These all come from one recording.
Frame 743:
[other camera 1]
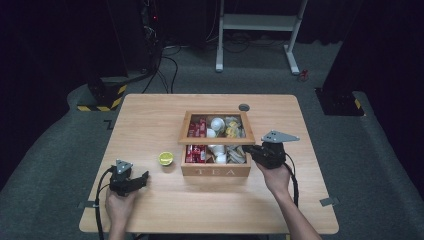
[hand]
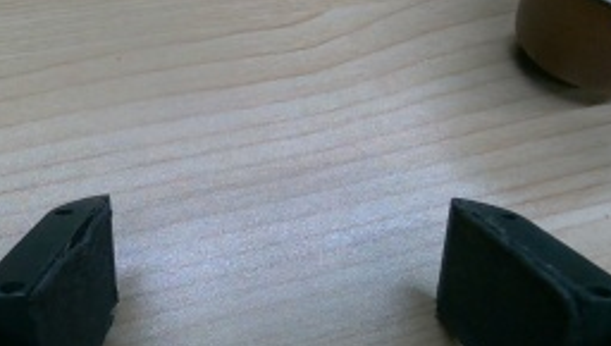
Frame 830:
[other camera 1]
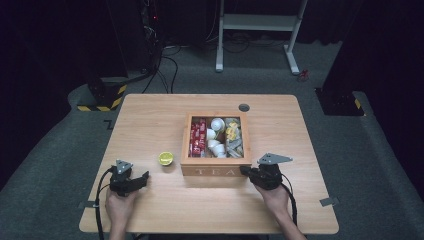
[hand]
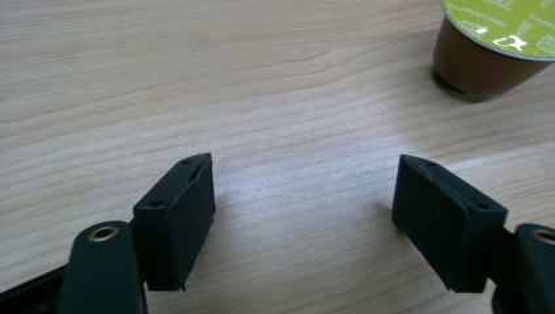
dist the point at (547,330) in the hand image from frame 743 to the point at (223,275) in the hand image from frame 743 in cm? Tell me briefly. 6.3 cm or so.
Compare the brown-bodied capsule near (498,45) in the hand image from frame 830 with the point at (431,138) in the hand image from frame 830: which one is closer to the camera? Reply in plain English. The brown-bodied capsule near (498,45) in the hand image from frame 830, it seems.
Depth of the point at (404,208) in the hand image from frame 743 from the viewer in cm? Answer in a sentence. The camera is 12.4 cm from the point at (404,208) in the hand image from frame 743.
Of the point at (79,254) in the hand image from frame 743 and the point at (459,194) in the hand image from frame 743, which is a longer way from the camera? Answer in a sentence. The point at (459,194) in the hand image from frame 743 is farther.
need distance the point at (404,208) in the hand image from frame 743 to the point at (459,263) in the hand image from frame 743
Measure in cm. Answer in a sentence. It's about 3.6 cm.
